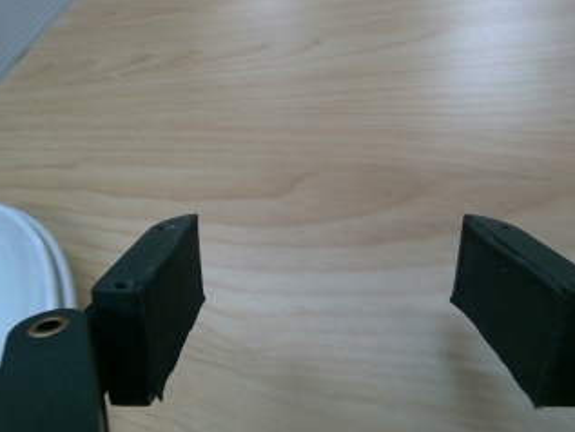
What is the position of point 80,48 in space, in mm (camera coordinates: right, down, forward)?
(-157, -128, 302)

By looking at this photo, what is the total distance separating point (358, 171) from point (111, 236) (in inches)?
4.57

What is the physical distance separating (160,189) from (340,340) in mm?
114

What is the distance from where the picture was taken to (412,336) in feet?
0.406

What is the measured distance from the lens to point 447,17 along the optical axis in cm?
20.4

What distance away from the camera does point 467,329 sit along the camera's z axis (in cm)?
12.1

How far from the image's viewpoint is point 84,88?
0.872 feet

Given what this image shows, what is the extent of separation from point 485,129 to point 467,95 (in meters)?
0.022

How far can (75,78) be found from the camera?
277 millimetres

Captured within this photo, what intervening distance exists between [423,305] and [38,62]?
33.2cm

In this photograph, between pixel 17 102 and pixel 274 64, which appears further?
pixel 17 102

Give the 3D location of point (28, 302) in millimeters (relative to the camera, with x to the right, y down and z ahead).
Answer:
(-105, 35, 161)

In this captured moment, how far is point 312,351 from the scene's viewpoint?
130 millimetres

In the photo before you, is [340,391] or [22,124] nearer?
[340,391]

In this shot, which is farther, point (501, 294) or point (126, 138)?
point (126, 138)

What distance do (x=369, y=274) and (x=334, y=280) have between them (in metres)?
0.012

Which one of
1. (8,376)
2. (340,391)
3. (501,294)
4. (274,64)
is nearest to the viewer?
(8,376)

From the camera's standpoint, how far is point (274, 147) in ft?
0.610

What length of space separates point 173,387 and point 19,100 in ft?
0.825

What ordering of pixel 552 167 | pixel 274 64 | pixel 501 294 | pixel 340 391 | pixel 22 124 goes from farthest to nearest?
pixel 22 124 > pixel 274 64 > pixel 552 167 > pixel 340 391 > pixel 501 294

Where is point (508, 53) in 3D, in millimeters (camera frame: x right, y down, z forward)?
(102, -75, 178)

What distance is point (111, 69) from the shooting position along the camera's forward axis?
0.887ft

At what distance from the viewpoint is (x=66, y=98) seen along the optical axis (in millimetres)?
266
